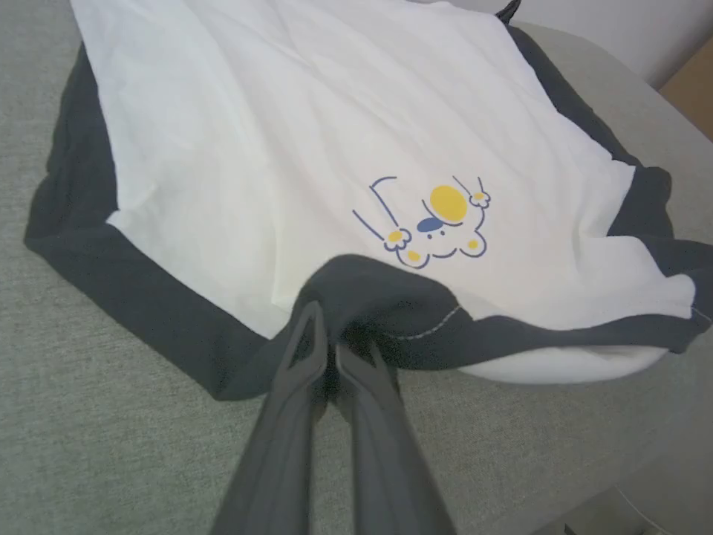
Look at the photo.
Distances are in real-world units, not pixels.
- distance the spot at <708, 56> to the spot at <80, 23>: 42 in
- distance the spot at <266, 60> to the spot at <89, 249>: 6 in
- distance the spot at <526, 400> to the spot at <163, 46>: 11 in
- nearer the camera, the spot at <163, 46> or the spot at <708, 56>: the spot at <163, 46>
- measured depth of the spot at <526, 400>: 7 in
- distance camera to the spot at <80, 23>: 8 in
